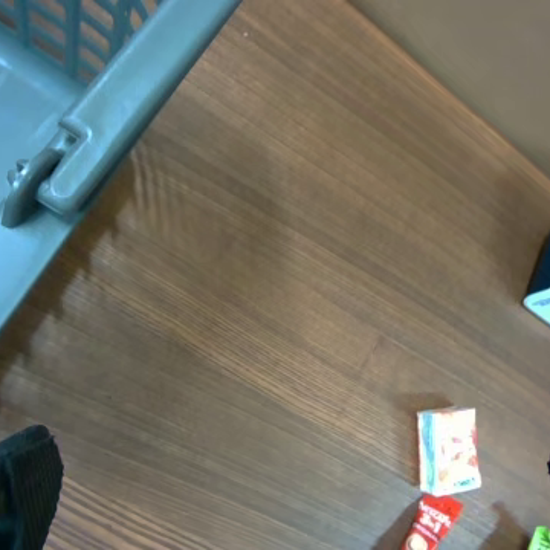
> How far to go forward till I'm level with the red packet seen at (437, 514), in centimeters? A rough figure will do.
around 24 centimeters
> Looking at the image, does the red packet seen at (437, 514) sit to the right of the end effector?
yes
